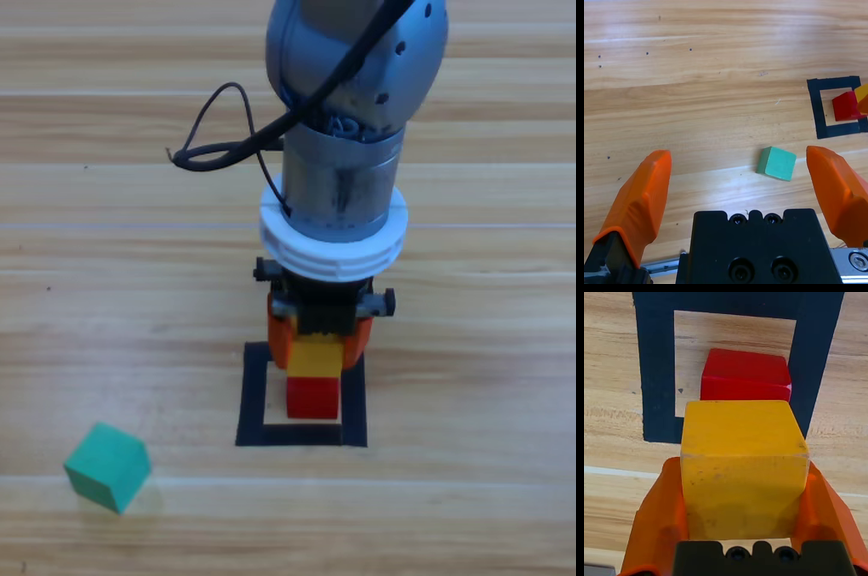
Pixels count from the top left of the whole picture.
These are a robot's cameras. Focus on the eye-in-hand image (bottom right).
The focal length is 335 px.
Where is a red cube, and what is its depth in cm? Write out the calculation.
Pixel: (745, 374)
Edge pixels: (703, 373), (789, 375)
Size in the image = sqrt((789 - 703)^2 + (375 - 373)^2) = 86 px
Physical size: about 4.1 cm
Depth = focal length * physical size / size in the image = 335 * 4.1 / 86 = 16.0 cm
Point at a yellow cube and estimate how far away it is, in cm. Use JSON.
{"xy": [743, 464], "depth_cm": 11.0}
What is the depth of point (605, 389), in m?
0.20
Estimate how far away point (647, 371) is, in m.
0.19
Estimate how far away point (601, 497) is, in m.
0.25
